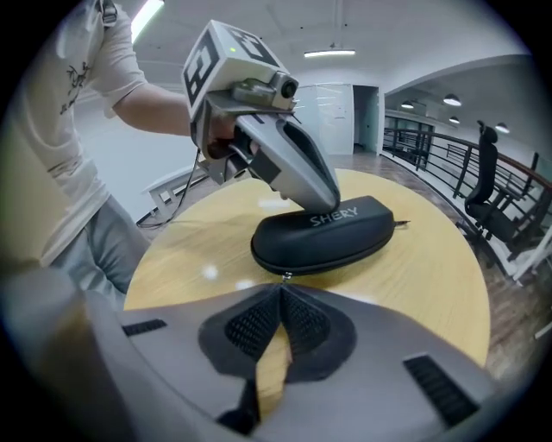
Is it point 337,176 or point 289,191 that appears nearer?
point 289,191

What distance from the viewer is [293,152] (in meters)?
0.111

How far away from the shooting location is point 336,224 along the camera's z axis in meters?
0.122

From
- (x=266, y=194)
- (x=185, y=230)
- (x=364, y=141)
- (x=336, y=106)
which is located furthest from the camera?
(x=364, y=141)

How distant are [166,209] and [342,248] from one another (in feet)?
3.772

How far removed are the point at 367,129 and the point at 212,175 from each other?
5.802 meters

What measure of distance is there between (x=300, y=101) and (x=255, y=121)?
488.8 centimetres

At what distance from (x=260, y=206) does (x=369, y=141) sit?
18.262 ft

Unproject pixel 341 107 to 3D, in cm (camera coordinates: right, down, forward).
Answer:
(184.9, -340.1, 307.0)

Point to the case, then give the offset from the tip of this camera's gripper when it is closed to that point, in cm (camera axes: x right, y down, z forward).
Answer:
(324, 233), offset (4.9, -3.9, 1.3)

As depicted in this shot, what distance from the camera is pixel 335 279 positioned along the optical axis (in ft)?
0.404

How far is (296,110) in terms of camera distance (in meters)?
3.513

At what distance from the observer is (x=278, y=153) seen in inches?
4.16

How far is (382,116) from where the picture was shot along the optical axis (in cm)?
277.9

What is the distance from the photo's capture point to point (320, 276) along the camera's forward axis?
0.129 m

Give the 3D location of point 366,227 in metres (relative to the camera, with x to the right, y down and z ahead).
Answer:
(0.086, 0.009, 0.117)

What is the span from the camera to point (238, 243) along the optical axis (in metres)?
0.193

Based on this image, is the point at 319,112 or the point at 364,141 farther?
the point at 364,141
